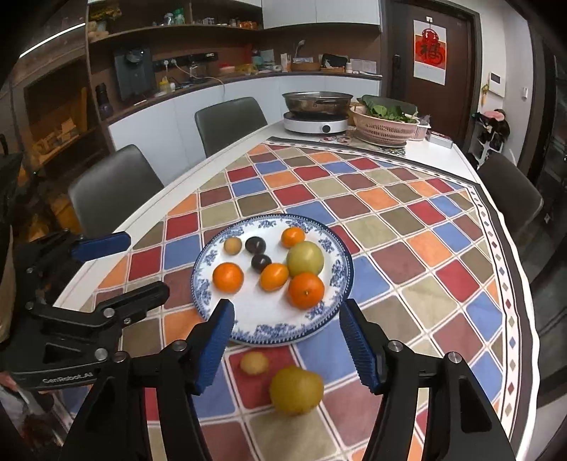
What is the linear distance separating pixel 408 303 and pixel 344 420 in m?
0.163

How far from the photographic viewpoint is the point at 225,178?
50.5 cm

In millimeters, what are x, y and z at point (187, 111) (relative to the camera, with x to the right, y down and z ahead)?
(-539, -719, 934)

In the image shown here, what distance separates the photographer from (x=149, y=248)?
346 mm

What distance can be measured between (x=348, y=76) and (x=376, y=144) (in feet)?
4.216

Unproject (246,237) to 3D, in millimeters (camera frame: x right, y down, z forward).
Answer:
(-63, -12, 338)

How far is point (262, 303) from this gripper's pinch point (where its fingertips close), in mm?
136

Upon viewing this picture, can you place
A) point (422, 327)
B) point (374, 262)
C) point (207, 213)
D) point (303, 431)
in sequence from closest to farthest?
point (303, 431), point (422, 327), point (374, 262), point (207, 213)

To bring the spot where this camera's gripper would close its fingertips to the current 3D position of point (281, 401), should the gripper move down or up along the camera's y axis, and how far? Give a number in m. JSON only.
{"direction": "down", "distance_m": 0.095}

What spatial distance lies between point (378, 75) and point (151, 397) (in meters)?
2.258

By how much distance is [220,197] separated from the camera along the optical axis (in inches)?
17.47

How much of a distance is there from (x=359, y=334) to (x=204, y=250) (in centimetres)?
27.7

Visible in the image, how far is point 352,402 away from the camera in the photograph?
16.9 cm

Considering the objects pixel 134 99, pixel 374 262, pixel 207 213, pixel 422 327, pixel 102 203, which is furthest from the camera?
pixel 134 99

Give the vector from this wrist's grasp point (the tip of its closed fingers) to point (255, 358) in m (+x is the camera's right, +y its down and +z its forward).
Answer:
(-0.032, 0.074, 0.062)

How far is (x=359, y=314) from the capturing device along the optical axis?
4.01 inches

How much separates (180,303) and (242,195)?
0.847 ft

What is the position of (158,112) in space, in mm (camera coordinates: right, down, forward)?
(-627, -643, 789)

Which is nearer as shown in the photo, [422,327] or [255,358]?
[255,358]

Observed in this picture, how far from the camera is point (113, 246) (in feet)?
0.471

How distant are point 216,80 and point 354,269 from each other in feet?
4.511

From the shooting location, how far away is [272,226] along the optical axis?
13.73 inches

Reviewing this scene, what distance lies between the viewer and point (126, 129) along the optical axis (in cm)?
67.6

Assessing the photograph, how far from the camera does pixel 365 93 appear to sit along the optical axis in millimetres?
1378

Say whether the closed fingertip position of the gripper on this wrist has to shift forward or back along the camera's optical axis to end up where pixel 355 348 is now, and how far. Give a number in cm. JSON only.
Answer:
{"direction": "back", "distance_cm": 4.0}

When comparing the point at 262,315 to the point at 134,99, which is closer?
the point at 262,315

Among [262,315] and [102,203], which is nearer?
[262,315]
